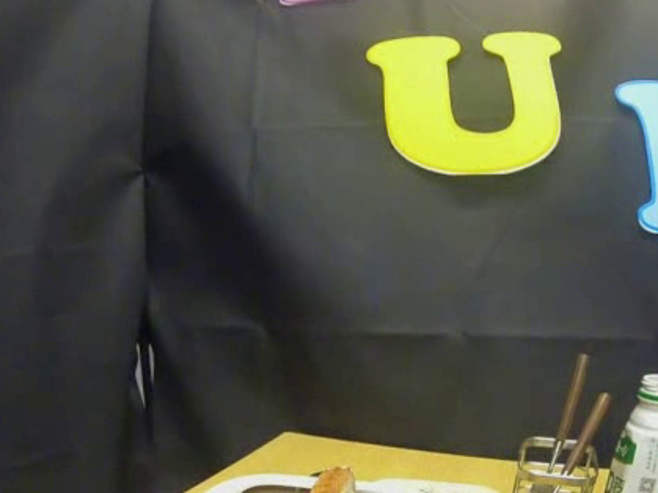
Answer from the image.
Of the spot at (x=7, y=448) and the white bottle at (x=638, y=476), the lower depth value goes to the white bottle at (x=638, y=476).
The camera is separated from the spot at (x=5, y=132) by sixty-nine centimetres.
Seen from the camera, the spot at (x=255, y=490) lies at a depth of twenty-two centimetres.
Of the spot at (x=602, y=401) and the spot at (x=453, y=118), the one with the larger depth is the spot at (x=453, y=118).
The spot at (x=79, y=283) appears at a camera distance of eighty centimetres.
